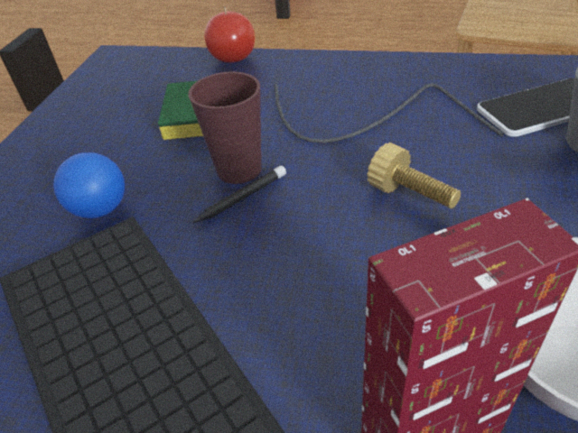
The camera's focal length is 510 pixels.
How far from the camera would you say pixel (0, 372) is? Answer: 412 mm, roughly.
Depth reading at pixel (247, 86)? Answer: I'd say 534 mm.
If I'm looking through this camera, how far away is the marker near (241, 194)? Answer: The depth is 533 mm.
